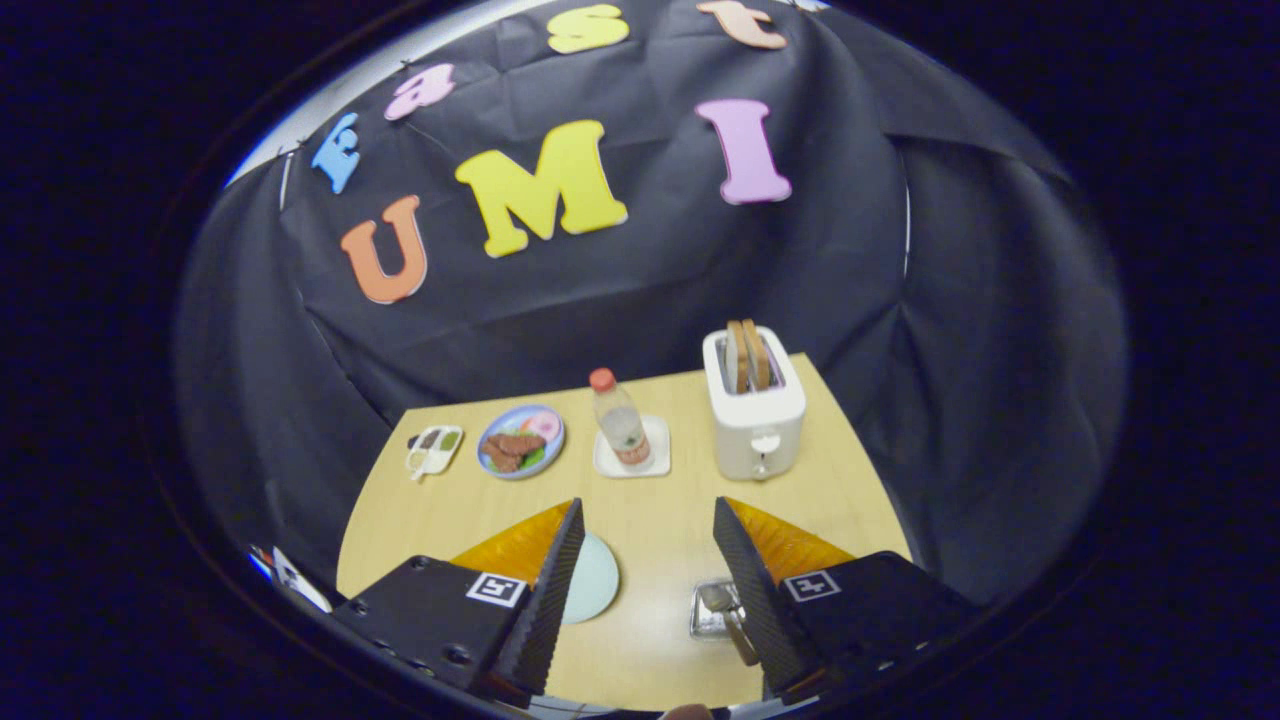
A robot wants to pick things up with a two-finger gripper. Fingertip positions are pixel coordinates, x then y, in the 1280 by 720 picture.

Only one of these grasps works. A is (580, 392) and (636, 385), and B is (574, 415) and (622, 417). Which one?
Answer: A

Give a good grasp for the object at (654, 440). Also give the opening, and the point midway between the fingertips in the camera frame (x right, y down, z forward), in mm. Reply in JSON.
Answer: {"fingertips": [[585, 390], [632, 387]], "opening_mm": 63, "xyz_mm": [-53, 34, 412]}

